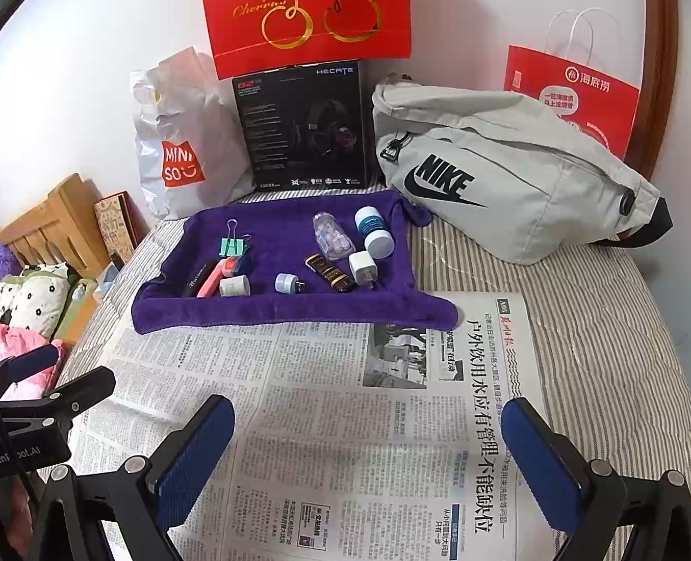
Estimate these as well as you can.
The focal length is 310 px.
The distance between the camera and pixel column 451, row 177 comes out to 387 mm.
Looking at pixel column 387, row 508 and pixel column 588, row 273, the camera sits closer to pixel column 387, row 508.
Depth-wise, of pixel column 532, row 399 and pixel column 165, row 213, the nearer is pixel column 532, row 399.
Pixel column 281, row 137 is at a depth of 495 mm.
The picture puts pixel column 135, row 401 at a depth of 284 mm.
